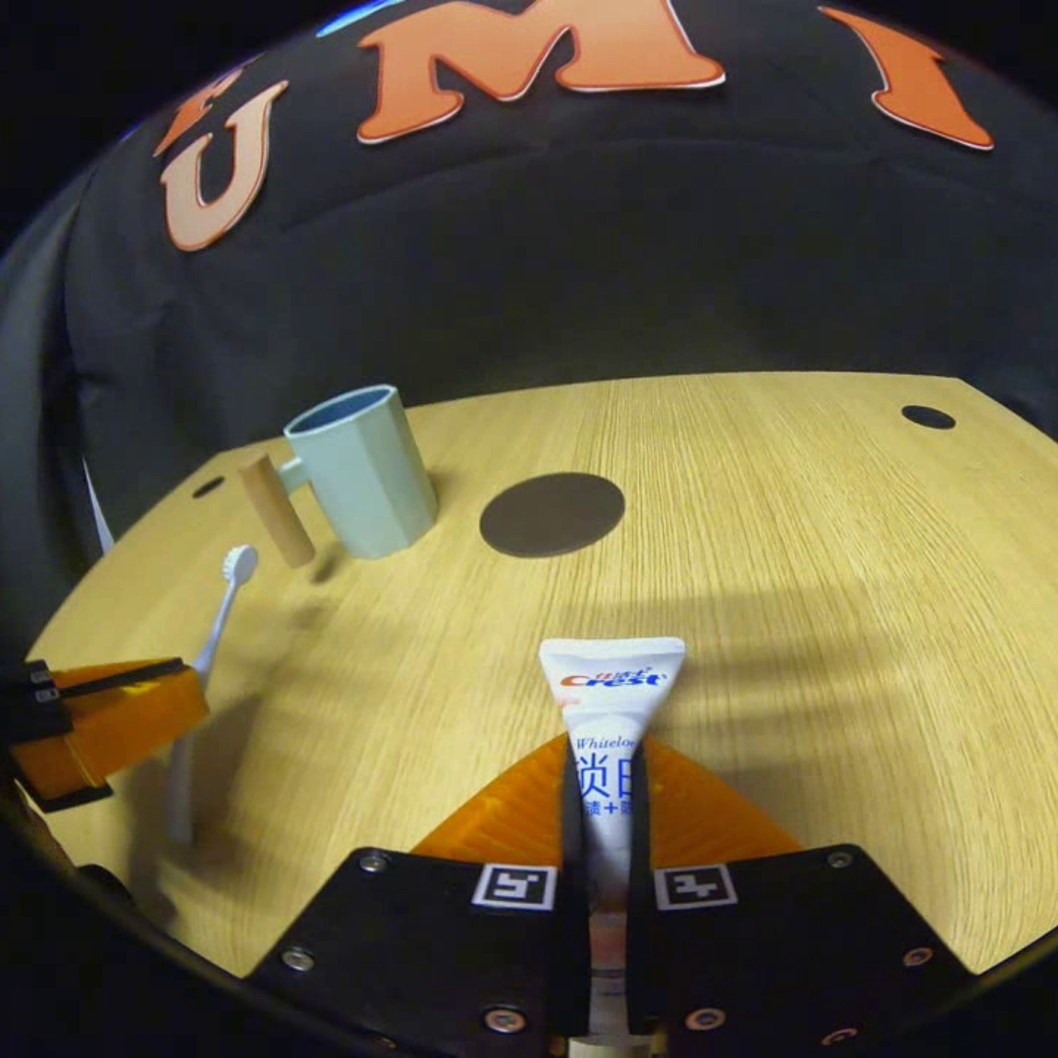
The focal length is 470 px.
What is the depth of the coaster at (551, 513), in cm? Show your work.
True span ~ 9.1 cm
Edges: (479, 531), (623, 499)
Span in pixels = sqrt((623 - 479)**2 + (531 - 499)**2) = 148 px
Depth = focal length * true span / span in pixels = 470 * 9.1 / 148 = 28.9 cm
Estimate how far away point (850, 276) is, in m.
0.335
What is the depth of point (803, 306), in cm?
37.2
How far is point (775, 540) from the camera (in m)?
0.240
